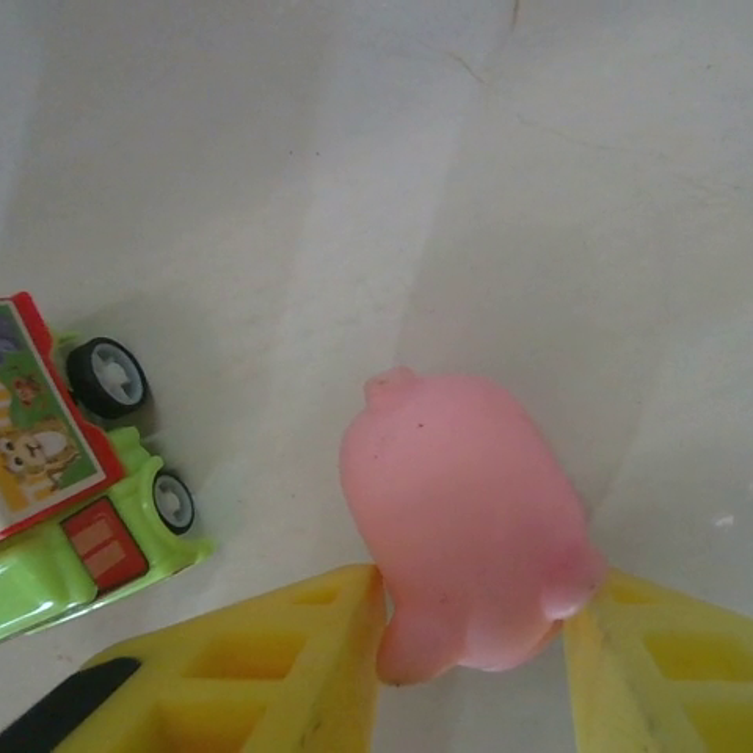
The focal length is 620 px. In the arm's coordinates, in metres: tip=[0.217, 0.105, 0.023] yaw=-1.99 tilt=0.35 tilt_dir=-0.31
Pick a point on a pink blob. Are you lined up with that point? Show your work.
Pink blob: pixel (463, 510)
Where the gripper would land: (476, 596)
Gap right in the picture ≈ -0.002 m
Gap up in the picture ≈ 0.016 m
Picture right, in the arm's axes = (cos(yaw), sin(yaw)) = (cos(-1.99), sin(-1.99)) = (-0.407, -0.913)
Picture up, in the arm's axes = (-sin(yaw), cos(yaw)) = (0.913, -0.407)
Move = gap right * picture right + gap up * picture up = -0.002 * (-0.407, -0.913) + 0.016 * (0.913, -0.407) = (0.015, -0.005) m
Goal = tip + move = (0.217, 0.105) + (0.015, -0.005) = (0.232, 0.100) m
Length of the move = sqrt(0.015^2 + (-0.005)^2) = 0.016 m
Lined up (within 0.02 m)? 0.016 < 0.02, so yes
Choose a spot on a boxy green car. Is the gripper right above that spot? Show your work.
Boxy green car: pixel (47, 487)
Where the gripper would land: (476, 596)
Gap right in the picture ≈ -0.055 m
Gap up in the picture ≈ 0.022 m
Picture right, in the arm's axes = (cos(yaw), sin(yaw)) = (cos(-1.99), sin(-1.99)) = (-0.407, -0.913)
Picture up, in the arm's axes = (-sin(yaw), cos(yaw)) = (0.913, -0.407)
Move = gap right * picture right + gap up * picture up = -0.055 * (-0.407, -0.913) + 0.022 * (0.913, -0.407) = (0.042, 0.041) m
Goal = tip + move = (0.217, 0.105) + (0.042, 0.041) = (0.259, 0.146) m
Length of the move = sqrt(0.042^2 + 0.041^2) = 0.059 m
Lined up (within 0.02 m)? 0.059 >= 0.02, so no
